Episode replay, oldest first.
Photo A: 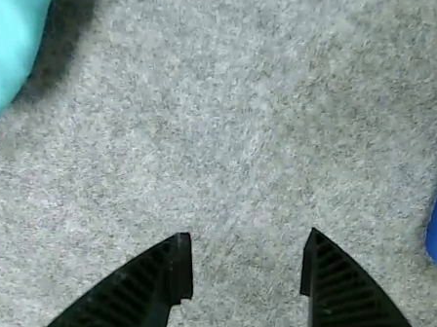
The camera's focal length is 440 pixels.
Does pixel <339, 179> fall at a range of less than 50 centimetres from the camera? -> Yep
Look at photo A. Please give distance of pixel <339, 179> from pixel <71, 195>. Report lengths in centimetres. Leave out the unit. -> 12.7
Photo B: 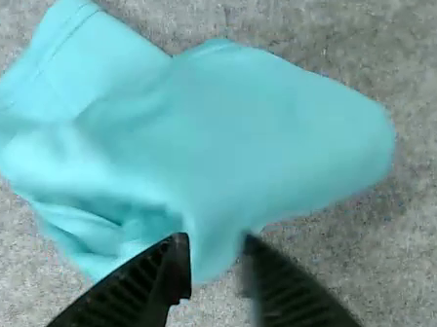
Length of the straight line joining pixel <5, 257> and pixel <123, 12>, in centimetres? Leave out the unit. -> 17.7
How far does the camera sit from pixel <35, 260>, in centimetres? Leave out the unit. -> 28.6
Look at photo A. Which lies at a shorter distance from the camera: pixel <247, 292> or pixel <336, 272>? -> pixel <336, 272>
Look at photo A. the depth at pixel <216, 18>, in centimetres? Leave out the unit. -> 17.9
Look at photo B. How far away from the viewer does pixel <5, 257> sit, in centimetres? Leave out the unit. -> 28.5
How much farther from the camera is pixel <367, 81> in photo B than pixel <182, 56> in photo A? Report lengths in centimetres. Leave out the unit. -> 10.8
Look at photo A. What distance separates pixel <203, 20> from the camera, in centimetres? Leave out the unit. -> 18.0
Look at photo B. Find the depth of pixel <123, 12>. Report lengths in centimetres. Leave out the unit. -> 28.5
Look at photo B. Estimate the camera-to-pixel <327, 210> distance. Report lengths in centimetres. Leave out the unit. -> 29.3
